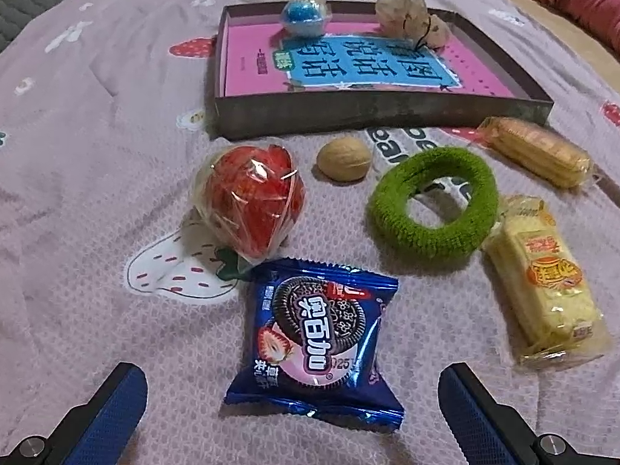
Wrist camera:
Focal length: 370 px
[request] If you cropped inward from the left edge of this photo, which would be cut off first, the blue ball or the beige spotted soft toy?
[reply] the blue ball
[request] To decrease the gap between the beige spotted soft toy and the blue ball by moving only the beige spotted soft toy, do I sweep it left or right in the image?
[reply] left
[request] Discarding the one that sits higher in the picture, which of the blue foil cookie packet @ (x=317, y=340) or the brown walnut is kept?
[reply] the blue foil cookie packet
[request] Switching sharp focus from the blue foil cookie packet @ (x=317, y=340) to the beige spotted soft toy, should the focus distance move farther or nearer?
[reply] farther
